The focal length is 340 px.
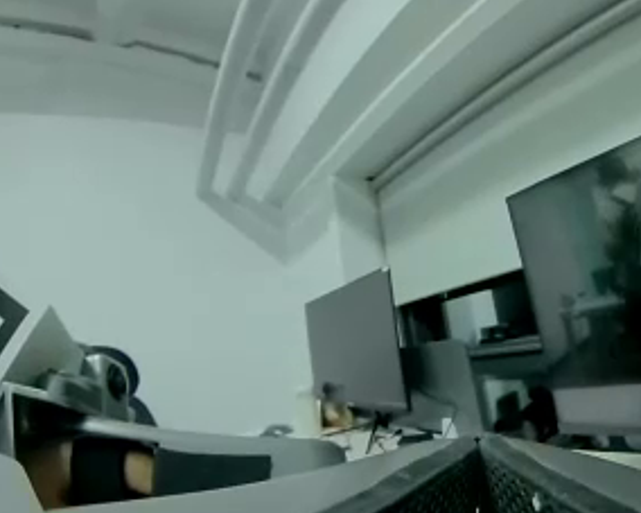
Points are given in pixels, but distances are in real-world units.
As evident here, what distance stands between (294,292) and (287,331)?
227 mm

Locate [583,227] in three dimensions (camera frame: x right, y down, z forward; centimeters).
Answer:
(30.3, -4.1, 32.0)

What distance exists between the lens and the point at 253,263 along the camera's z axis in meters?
2.13

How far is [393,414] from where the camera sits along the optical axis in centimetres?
95.9

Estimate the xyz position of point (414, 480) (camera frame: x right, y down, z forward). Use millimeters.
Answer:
(17, 51, 68)

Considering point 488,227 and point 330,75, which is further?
point 330,75

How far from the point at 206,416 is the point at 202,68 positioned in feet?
7.20

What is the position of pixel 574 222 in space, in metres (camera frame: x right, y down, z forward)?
(0.298, -0.047, 0.332)

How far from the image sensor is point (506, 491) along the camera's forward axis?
67 mm

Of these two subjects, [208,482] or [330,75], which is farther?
[330,75]

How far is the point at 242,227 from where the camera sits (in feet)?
7.16

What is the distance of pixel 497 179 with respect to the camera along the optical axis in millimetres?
924

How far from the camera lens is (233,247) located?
2132mm

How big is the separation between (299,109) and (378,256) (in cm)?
80.5

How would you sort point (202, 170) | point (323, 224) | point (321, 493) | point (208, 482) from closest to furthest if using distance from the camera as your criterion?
point (321, 493) → point (208, 482) → point (323, 224) → point (202, 170)

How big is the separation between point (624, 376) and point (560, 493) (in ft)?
1.23

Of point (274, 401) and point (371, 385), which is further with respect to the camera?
point (274, 401)

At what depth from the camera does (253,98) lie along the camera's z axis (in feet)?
8.26

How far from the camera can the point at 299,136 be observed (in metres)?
1.65

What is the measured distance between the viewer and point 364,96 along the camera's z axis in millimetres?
1298

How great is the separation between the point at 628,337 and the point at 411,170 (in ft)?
3.80

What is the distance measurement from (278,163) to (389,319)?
1.36m

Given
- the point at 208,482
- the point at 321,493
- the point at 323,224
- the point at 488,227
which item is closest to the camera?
the point at 321,493
